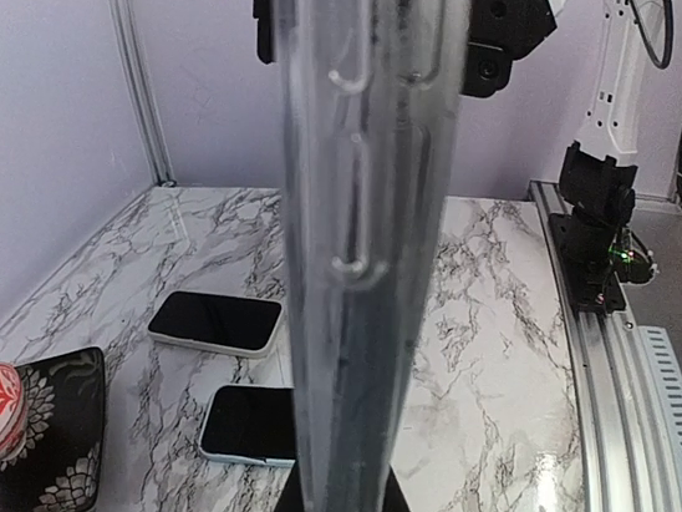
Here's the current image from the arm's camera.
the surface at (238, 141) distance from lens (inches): 30.0
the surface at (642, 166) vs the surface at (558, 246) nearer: surface at (558, 246)
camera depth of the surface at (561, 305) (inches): 16.7
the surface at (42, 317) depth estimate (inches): 18.6
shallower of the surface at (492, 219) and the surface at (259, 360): surface at (259, 360)
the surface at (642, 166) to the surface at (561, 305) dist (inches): 14.9
